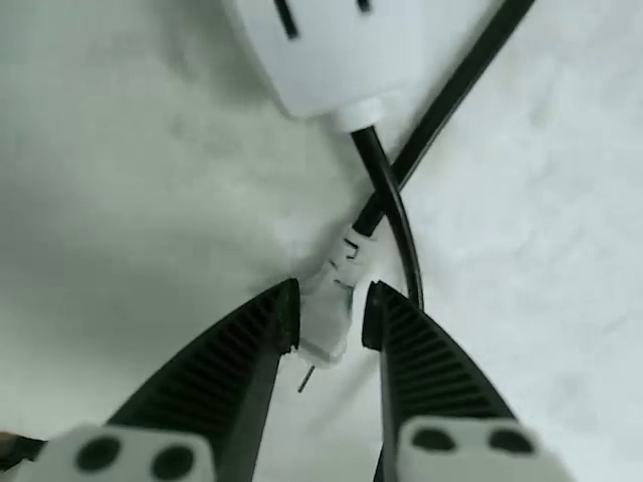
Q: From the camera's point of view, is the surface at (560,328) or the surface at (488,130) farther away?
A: The surface at (560,328).
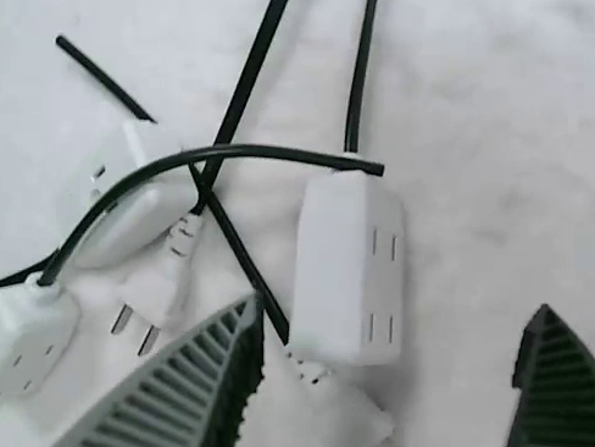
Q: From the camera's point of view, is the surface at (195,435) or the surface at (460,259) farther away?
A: The surface at (460,259).
